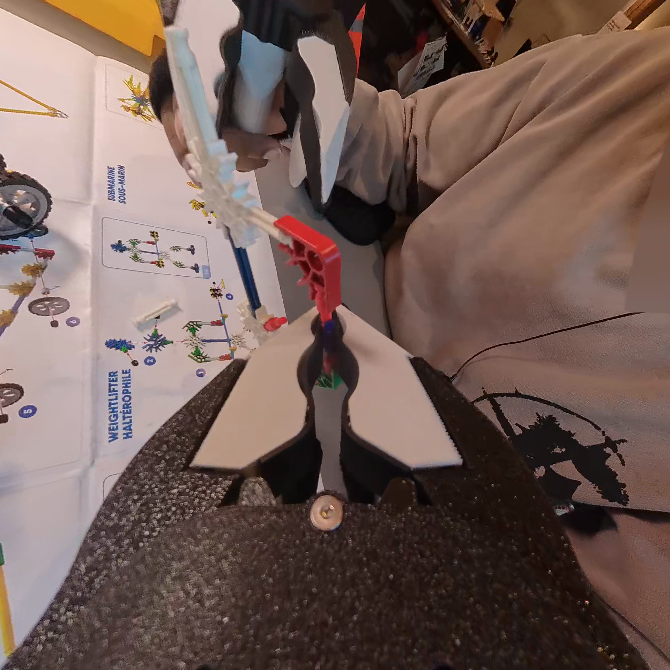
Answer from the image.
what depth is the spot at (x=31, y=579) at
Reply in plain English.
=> 13.2 cm or so.
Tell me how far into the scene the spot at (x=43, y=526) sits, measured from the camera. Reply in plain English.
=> Depth: 14.0 cm.
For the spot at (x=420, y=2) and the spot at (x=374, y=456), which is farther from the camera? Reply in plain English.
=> The spot at (x=420, y=2) is the more distant one.
